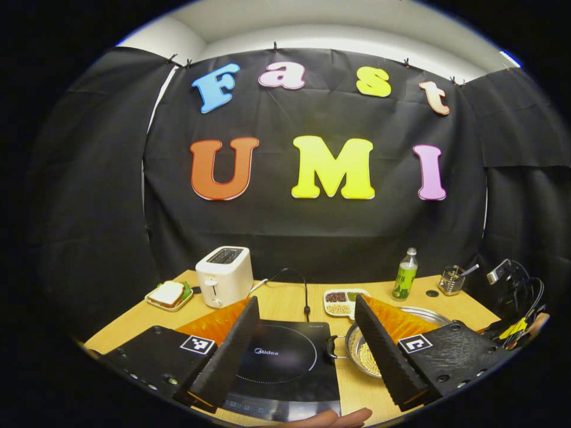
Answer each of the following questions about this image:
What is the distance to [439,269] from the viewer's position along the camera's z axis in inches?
23.96

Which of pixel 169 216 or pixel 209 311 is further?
pixel 169 216

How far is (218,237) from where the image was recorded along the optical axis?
2.488 feet

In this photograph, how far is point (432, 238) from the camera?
2.074 ft

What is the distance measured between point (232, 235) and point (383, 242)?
2.062ft

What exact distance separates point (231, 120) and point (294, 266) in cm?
76.1

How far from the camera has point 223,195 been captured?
749mm

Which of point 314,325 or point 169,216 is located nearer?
point 314,325

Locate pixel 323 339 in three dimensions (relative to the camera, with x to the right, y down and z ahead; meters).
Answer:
(0.068, 0.291, 0.302)

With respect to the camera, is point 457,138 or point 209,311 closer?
point 209,311

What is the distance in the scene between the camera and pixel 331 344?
0.276 m

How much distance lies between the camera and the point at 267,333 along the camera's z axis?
33.4 centimetres

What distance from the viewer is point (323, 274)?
2.443 feet

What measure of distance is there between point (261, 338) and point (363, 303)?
1.039 ft

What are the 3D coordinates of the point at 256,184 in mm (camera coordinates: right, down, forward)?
(-118, -132, 741)

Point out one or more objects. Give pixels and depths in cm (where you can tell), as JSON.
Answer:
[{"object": "white toaster", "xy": [224, 275], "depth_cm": 44.3}, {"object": "sandwich", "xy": [169, 294], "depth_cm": 43.7}, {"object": "cooktop", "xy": [282, 368]}]

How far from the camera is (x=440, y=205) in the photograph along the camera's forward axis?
2.049 ft

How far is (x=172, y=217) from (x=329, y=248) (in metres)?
0.694
